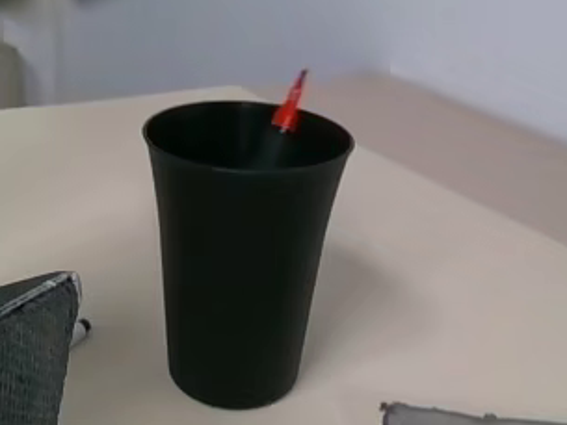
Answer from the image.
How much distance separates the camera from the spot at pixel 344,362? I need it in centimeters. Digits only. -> 34.5
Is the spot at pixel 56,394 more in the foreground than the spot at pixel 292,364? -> yes
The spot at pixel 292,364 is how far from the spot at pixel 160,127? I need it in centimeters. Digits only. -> 11.7
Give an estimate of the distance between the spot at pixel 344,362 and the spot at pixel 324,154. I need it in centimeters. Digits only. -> 10.2
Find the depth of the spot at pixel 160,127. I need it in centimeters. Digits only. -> 31.2
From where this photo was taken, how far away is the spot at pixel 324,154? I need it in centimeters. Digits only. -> 30.9
